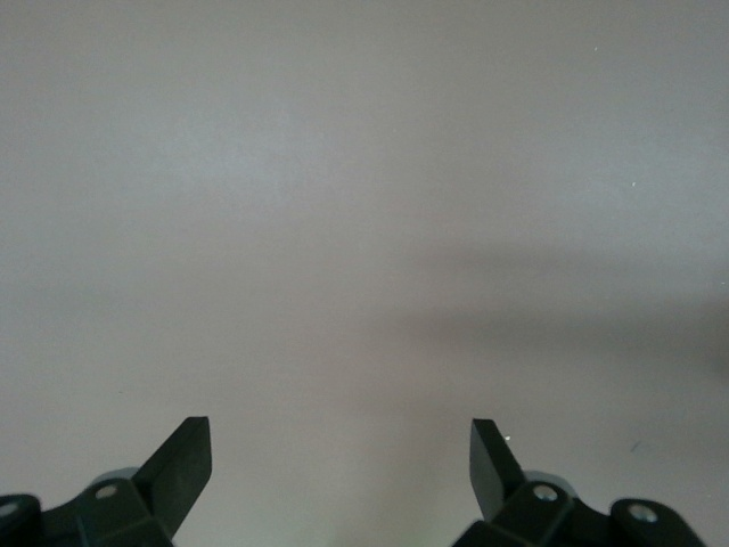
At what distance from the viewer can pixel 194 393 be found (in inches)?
25.72

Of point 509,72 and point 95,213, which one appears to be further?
point 95,213

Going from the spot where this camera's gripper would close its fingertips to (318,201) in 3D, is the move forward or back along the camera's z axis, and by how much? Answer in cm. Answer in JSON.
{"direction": "forward", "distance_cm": 43.4}

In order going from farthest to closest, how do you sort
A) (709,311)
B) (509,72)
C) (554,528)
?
(709,311), (509,72), (554,528)

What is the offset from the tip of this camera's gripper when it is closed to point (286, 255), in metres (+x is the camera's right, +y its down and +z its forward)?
(-0.103, -0.093, 0.449)

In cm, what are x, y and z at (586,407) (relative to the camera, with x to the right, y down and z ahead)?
(31.6, 18.7, 63.6)

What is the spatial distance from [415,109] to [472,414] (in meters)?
0.433

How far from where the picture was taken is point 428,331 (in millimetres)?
624

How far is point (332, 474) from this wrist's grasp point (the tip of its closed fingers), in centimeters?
55.7

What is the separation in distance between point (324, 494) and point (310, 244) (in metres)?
0.383

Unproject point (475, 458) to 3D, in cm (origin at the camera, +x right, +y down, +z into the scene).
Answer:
(3.5, 5.8, 14.2)

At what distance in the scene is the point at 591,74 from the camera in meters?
0.560

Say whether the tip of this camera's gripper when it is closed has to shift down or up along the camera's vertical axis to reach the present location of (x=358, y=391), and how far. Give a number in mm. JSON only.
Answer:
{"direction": "down", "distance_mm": 102}

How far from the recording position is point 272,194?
1.967 ft

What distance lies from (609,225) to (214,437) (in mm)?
643

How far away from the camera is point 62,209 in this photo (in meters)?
0.613

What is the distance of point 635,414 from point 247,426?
0.569 m

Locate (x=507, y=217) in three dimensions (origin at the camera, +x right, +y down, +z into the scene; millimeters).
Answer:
(187, -82, 593)

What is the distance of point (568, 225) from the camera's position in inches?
23.33

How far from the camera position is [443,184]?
1.930 feet

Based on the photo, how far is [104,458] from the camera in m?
0.677

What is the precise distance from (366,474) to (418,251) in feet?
1.138

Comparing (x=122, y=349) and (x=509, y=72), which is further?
(x=122, y=349)

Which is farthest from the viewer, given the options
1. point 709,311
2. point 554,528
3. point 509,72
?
point 709,311

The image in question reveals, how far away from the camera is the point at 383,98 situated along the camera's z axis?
0.573 m

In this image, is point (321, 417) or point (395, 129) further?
point (321, 417)

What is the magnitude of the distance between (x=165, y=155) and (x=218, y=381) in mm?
327
